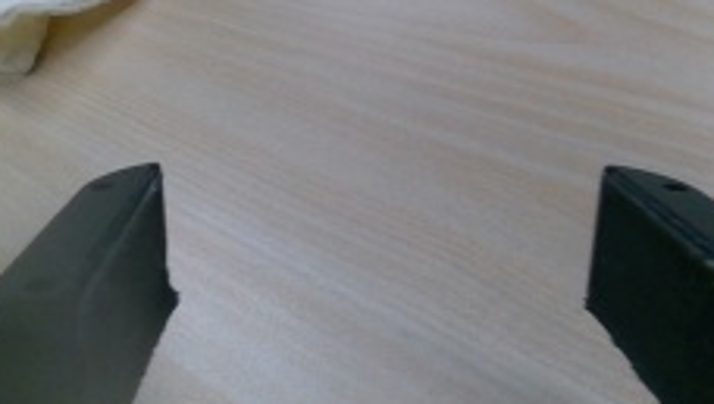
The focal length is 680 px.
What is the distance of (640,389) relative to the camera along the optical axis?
0.132 meters

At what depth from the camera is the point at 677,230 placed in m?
0.082

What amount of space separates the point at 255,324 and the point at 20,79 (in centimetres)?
11.8

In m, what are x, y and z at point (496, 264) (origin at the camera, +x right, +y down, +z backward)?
(0.030, 0.013, -0.150)

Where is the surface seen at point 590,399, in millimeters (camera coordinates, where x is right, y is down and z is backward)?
(43, 37, -132)

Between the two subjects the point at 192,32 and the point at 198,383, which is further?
the point at 192,32

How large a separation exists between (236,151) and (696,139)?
0.368 ft

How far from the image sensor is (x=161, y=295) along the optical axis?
0.316 feet

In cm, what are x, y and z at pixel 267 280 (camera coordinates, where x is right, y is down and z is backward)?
(-2.0, 1.7, -15.4)

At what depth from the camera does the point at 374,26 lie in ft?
0.656

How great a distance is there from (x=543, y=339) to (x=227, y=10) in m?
0.138

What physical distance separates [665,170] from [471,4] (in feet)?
0.247

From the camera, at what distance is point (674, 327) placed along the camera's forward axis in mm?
82

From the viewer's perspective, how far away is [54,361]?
0.066 meters

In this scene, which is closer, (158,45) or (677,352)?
(677,352)

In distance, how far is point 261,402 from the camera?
138 mm

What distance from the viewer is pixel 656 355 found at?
0.286 ft

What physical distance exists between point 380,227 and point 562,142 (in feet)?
0.162

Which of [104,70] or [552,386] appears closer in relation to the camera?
[552,386]

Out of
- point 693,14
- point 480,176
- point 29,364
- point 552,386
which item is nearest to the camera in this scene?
point 29,364

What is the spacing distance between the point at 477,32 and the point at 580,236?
0.232 ft

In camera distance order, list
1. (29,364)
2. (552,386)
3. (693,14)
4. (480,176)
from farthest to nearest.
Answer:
(693,14)
(480,176)
(552,386)
(29,364)

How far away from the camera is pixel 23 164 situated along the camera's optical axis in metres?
0.182
